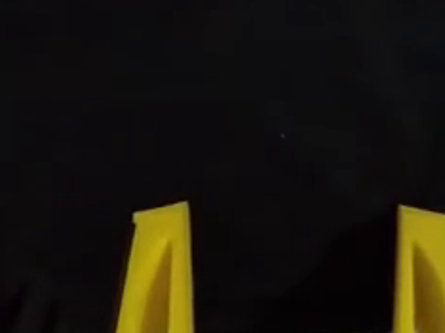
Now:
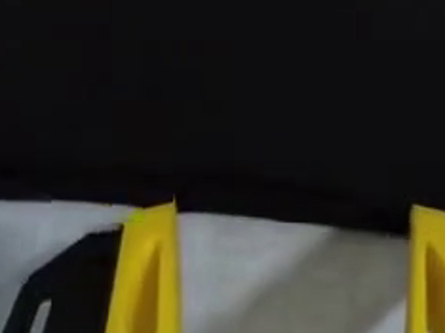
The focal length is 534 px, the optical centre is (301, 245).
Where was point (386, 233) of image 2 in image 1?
out of view
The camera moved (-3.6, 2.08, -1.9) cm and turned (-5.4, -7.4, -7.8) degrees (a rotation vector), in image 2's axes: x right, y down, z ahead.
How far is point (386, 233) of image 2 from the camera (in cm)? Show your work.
Same point in image 1: out of view, so can't triangulate
Depth ~ 22.9 cm
